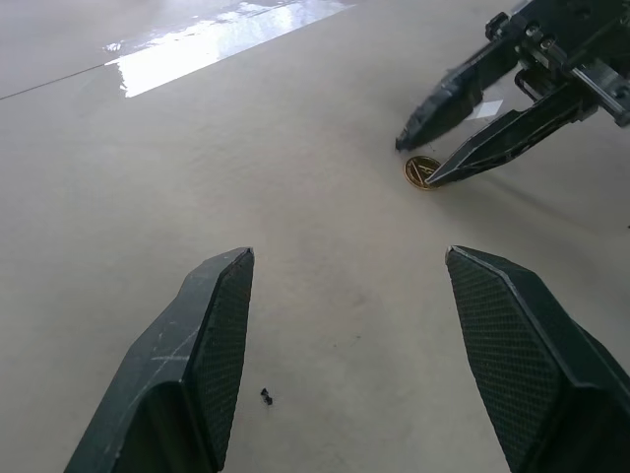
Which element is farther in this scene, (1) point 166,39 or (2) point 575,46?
(1) point 166,39

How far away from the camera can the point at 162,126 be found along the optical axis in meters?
0.19

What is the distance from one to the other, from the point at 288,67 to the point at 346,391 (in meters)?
0.19

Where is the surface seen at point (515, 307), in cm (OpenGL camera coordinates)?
(3.6, -1.3, -6.9)

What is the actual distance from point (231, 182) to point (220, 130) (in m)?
0.04

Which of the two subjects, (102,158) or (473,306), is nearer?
(473,306)

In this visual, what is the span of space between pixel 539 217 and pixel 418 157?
6.7 cm

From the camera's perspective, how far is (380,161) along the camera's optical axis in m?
0.20

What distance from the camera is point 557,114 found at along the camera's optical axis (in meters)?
0.17

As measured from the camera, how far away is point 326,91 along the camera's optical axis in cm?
22.8

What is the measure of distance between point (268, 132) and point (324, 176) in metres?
0.04

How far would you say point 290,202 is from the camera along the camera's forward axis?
17.5 cm

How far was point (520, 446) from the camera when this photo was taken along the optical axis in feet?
0.22

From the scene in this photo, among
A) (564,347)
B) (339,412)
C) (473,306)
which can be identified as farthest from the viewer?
(339,412)

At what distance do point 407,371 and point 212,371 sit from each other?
3.49 inches

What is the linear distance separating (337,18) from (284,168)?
165 millimetres

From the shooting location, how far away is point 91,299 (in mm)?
134

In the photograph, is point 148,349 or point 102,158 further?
point 102,158

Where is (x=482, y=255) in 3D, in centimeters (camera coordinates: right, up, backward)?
(4.0, -0.4, -9.1)

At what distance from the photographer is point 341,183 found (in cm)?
18.7

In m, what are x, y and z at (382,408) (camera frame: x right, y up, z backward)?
(0.022, -0.056, -0.128)

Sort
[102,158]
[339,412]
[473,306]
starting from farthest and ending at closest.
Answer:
[102,158]
[339,412]
[473,306]

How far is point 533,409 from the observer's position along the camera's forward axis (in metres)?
0.06
